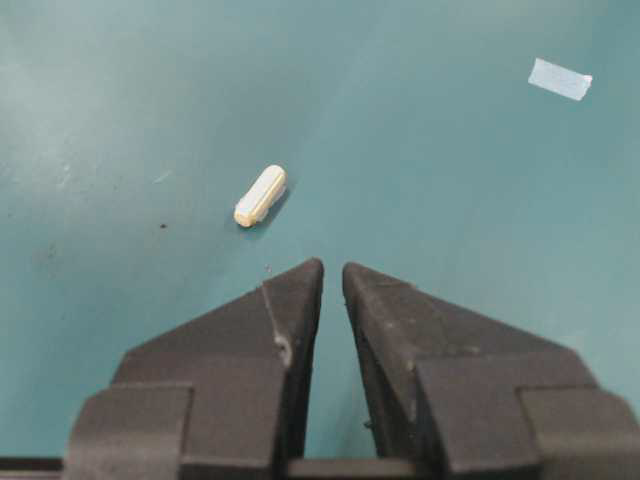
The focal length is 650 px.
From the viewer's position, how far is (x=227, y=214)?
231 mm

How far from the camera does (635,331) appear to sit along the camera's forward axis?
223 mm

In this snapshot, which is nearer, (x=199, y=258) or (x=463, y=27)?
(x=199, y=258)

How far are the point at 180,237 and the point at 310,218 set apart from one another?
0.046m

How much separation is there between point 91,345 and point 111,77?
0.122 m

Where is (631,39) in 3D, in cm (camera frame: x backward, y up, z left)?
(-31.5, 10.2, -15.4)

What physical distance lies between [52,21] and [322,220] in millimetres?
155

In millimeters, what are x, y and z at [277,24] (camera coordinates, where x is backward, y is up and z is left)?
(-294, 102, 17)

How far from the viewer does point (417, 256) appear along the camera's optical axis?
0.754 ft

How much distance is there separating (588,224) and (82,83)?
8.18 inches

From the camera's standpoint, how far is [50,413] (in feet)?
0.613

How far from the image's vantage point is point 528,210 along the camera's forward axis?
0.248 m

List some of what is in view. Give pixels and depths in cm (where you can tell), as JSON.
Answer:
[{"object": "rod", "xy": [259, 196], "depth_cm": 22.7}, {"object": "marker", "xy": [560, 78]}]

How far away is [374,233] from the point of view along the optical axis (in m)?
0.233

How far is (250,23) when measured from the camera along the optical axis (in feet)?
0.961

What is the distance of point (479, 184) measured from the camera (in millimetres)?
252
